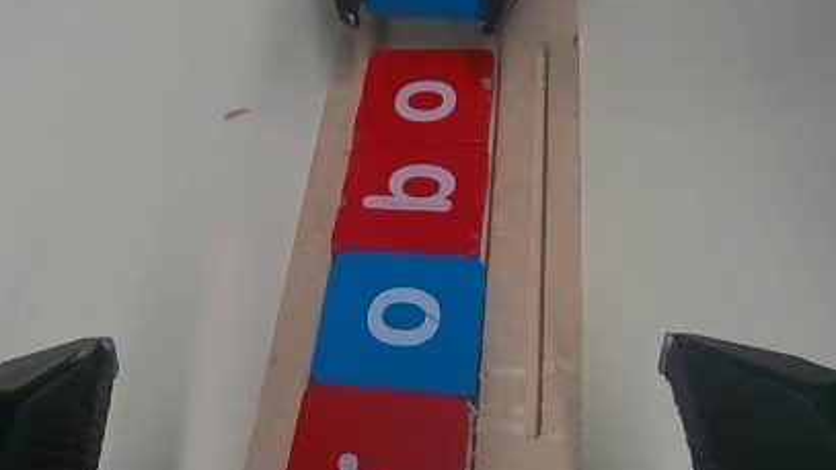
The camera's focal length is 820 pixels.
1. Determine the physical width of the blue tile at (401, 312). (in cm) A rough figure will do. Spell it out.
Three centimetres.
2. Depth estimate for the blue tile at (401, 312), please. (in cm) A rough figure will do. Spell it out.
Fourteen centimetres.
